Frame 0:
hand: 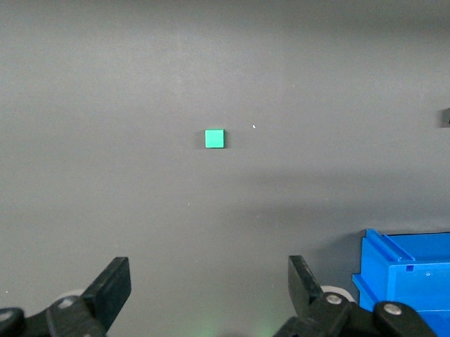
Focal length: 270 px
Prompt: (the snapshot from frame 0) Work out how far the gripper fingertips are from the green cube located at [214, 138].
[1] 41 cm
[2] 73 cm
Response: [1] 41 cm

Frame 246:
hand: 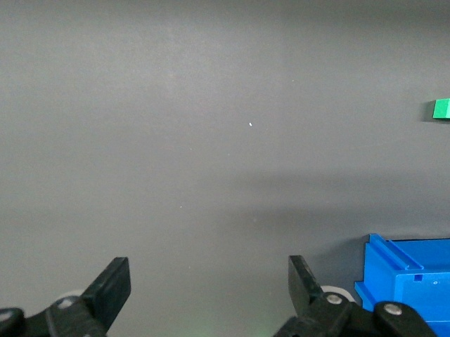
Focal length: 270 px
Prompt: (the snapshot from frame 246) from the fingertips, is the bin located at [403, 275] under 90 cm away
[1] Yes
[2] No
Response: [1] Yes

